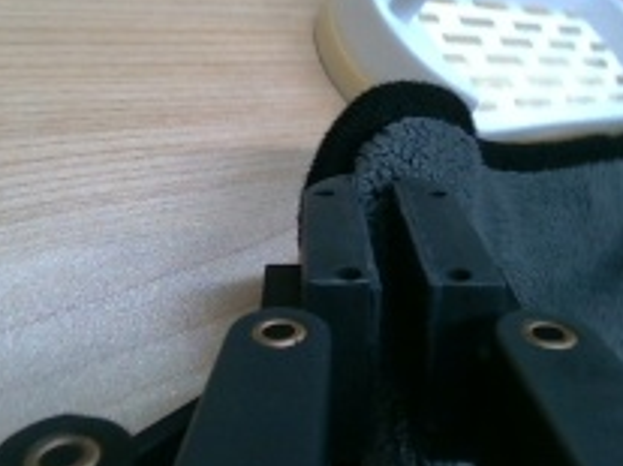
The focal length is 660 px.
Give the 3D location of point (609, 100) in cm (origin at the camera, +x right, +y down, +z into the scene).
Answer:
(11.1, -4.9, 23.9)

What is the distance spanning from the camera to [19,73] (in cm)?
13.2

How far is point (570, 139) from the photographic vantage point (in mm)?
216

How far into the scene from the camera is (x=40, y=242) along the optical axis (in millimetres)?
116

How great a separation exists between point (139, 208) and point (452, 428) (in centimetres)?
7.7

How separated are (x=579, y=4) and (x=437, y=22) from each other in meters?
0.099

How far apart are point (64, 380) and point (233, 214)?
1.96 inches

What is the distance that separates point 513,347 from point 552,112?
0.158m

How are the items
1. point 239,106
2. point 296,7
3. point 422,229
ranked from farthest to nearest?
point 296,7
point 239,106
point 422,229

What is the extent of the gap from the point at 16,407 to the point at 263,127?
3.36 inches

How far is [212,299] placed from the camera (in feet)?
0.420

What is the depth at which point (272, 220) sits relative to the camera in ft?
0.478

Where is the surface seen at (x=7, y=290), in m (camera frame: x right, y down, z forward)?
(-0.051, 0.009, 0.109)

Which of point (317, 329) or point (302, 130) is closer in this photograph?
point (317, 329)

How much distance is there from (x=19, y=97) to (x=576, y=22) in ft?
0.748

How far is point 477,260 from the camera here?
0.080 metres

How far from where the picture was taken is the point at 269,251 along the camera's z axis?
0.141 metres

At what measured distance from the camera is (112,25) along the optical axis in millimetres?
152

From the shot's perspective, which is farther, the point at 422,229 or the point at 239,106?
the point at 239,106

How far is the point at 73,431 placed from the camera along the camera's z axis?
6.0 centimetres

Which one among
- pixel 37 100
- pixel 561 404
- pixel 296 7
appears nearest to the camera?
pixel 561 404

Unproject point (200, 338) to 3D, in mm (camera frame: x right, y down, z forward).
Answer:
(-21, 19, 122)

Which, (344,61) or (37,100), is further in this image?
(344,61)
